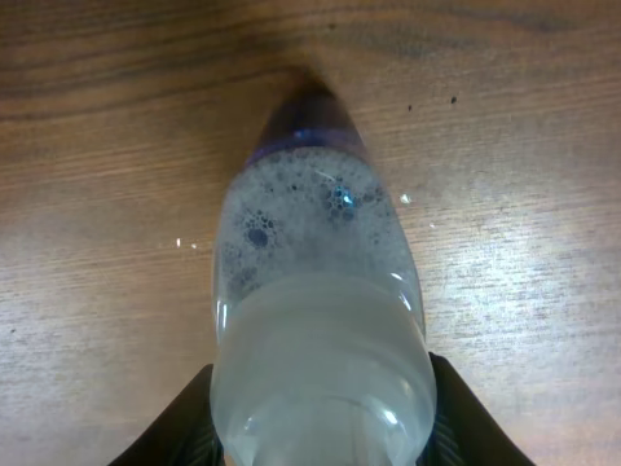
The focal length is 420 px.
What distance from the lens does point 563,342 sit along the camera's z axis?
0.226 m

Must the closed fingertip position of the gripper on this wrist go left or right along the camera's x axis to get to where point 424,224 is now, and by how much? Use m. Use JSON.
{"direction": "right", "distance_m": 0.056}

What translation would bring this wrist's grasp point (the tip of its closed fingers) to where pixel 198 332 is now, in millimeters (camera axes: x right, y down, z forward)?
(-57, 18, 128)

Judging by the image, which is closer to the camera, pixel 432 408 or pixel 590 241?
pixel 432 408

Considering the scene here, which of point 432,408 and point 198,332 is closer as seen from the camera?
point 432,408

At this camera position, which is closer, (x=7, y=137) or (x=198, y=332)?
(x=7, y=137)

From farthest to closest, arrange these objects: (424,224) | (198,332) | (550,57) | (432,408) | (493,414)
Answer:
(493,414) → (198,332) → (424,224) → (550,57) → (432,408)

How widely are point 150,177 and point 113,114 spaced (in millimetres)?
30

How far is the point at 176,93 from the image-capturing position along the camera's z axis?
0.170m

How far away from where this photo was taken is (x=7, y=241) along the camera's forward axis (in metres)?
0.199

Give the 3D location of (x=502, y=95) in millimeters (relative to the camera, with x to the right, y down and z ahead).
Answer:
(78, -56, 171)

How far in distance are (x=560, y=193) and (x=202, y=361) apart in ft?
0.651

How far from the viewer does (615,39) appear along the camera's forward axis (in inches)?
6.41

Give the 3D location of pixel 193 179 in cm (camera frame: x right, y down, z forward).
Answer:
(-5.2, -2.4, 18.6)

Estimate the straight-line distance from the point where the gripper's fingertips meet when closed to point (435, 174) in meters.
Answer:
0.123

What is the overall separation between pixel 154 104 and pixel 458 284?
0.164 metres

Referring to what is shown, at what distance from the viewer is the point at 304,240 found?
90 mm

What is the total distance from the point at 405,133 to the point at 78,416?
24.8 cm

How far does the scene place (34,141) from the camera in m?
0.178

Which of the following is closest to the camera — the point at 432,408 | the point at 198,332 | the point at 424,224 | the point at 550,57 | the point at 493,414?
the point at 432,408

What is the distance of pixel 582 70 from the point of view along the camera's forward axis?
168 mm

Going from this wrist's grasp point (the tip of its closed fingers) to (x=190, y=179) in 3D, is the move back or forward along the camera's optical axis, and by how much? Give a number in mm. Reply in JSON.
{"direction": "forward", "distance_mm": 91}

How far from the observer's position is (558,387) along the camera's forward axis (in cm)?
24.0

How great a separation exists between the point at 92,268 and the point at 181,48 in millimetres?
115

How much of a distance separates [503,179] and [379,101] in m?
0.066

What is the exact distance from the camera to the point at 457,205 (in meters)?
0.192

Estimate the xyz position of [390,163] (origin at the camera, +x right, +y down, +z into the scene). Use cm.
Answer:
(3.4, -3.0, 18.4)
